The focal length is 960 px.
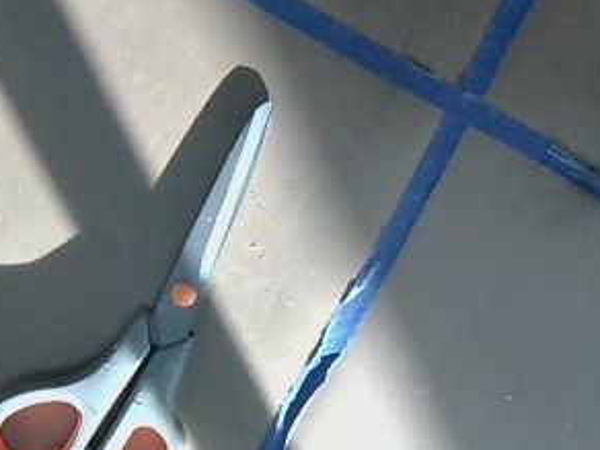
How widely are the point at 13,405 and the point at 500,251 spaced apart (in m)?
0.196

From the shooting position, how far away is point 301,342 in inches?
14.81

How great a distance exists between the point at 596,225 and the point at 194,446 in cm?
18.2

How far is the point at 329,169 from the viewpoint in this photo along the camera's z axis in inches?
14.26

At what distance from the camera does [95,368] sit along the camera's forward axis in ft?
1.228

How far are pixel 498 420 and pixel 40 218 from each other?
19.4cm

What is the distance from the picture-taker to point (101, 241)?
37.5 cm

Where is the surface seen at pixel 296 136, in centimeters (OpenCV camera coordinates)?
(-0.1, -3.2, 36.1)

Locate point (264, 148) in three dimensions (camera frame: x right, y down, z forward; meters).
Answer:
(-0.013, -0.028, 0.363)

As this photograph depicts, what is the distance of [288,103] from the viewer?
1.178 ft

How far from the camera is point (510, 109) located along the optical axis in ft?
1.155

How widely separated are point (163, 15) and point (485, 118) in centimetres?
12.2

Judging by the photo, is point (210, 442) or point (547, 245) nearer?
point (547, 245)

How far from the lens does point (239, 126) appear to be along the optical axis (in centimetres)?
36.2

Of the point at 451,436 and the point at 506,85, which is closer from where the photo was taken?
the point at 506,85

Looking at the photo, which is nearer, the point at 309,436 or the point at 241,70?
the point at 241,70

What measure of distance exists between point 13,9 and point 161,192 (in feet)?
0.267

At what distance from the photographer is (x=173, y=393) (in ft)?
1.234

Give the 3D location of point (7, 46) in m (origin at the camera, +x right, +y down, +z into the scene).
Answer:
(-0.104, -0.064, 0.364)

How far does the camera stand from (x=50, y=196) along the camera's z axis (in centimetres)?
37.3

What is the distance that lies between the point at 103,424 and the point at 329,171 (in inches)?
5.24
